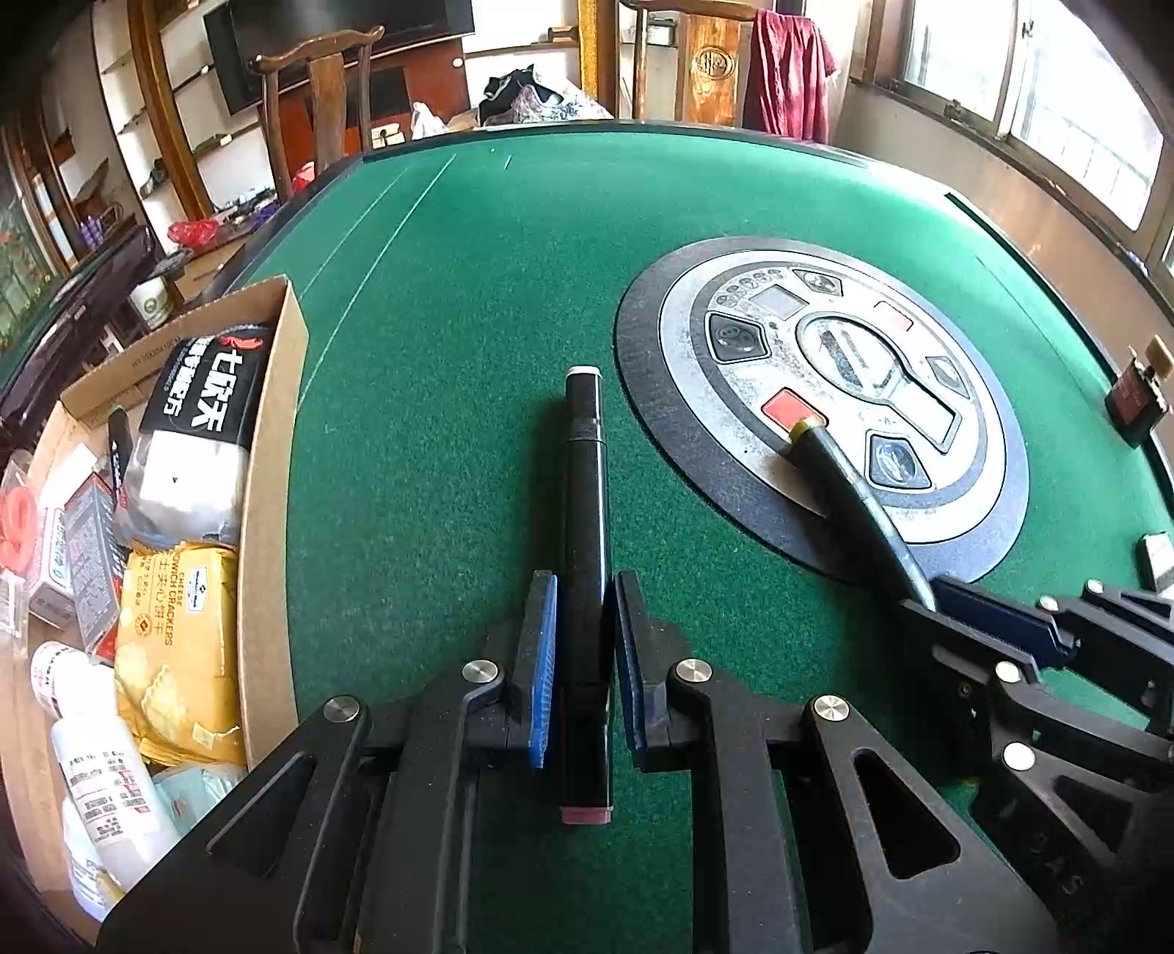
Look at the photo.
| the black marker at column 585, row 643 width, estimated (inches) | 0.5 |
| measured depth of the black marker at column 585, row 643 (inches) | 4.2 |
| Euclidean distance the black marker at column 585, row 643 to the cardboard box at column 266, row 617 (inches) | 3.7 |
